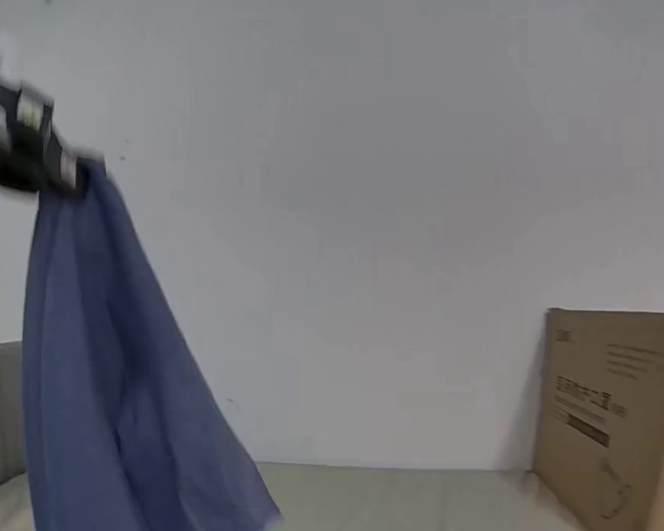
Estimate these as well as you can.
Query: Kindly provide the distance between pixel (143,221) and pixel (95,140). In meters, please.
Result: It comes to 0.34 metres.
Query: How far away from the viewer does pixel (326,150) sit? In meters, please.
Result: The camera is 1.21 metres from pixel (326,150).
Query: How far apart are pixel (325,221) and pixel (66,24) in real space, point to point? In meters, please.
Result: It comes to 1.27 metres.
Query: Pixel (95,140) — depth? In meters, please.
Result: That's 1.25 metres.
